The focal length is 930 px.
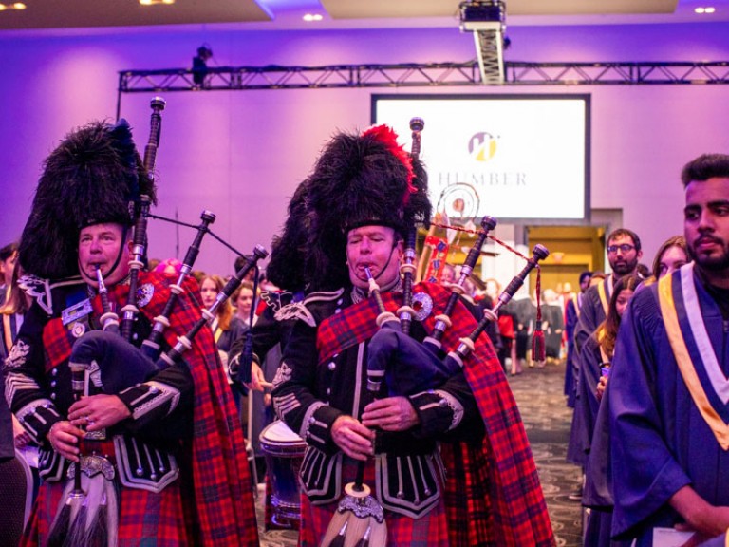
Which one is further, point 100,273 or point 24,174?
point 24,174

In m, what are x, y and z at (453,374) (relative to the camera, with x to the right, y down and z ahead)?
(0.25, 0.29, 2.65)

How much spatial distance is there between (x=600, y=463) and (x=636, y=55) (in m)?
12.4

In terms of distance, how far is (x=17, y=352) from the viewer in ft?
9.45

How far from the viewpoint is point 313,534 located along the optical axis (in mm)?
2732

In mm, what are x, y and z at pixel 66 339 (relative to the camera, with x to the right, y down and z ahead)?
(-918, 203, 2875)

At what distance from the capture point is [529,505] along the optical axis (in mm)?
2686

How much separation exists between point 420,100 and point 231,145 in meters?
3.61

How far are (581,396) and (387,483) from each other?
2419mm

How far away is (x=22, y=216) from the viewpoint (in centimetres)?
1398

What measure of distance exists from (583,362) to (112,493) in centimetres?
274

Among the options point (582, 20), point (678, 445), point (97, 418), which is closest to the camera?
point (678, 445)

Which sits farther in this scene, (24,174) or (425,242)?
(24,174)

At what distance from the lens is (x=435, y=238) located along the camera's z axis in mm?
4070

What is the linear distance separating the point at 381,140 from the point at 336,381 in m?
0.76

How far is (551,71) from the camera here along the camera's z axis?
14.0 m

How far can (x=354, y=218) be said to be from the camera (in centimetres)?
277

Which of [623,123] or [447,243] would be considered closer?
[447,243]

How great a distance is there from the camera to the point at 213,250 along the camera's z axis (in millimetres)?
14109

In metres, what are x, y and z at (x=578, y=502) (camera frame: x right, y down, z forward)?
(1.41, 1.51, 6.12)

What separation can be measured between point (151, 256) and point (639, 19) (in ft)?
26.8

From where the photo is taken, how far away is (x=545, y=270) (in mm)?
22641

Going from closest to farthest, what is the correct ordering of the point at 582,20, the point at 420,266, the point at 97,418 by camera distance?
1. the point at 97,418
2. the point at 420,266
3. the point at 582,20
